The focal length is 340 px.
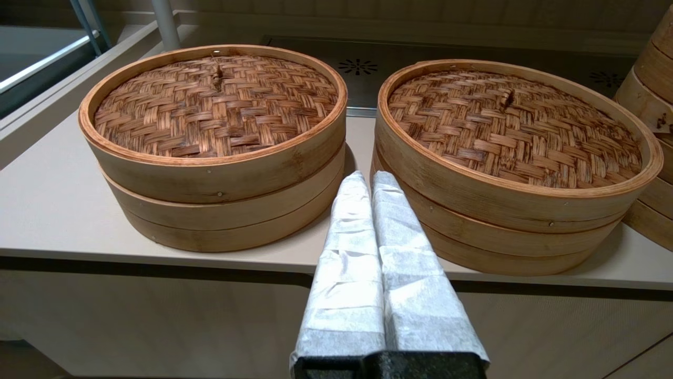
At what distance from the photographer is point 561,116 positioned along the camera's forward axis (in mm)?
369

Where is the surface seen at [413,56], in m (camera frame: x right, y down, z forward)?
(0.160, -0.288, 0.716)

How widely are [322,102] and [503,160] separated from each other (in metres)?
0.196

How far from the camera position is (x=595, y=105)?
0.377m

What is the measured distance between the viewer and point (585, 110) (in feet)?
1.227

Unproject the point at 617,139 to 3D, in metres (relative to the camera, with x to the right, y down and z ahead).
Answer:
(0.288, -0.053, 0.341)

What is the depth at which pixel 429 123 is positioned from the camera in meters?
0.358

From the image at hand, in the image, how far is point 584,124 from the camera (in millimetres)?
359

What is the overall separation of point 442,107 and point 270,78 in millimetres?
203

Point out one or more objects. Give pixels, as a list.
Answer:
- bamboo steamer lid (215,102)

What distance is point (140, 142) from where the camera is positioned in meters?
0.316

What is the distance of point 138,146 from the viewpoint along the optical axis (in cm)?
31.0

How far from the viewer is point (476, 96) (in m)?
0.392

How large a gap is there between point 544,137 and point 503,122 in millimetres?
43

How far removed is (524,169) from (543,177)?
18 millimetres
